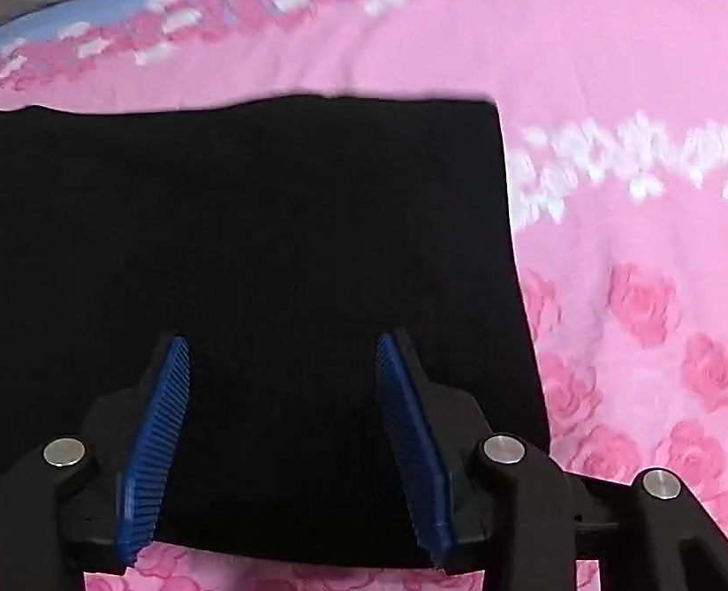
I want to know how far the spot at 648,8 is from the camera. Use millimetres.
Around 350 mm.
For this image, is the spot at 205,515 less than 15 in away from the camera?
Yes.
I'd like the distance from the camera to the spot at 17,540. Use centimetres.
Close to 5.7 cm.
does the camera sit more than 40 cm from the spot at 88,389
No.
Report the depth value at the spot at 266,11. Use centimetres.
Estimated at 41.2 cm.
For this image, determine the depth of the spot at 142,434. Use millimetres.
I'd say 86 mm.
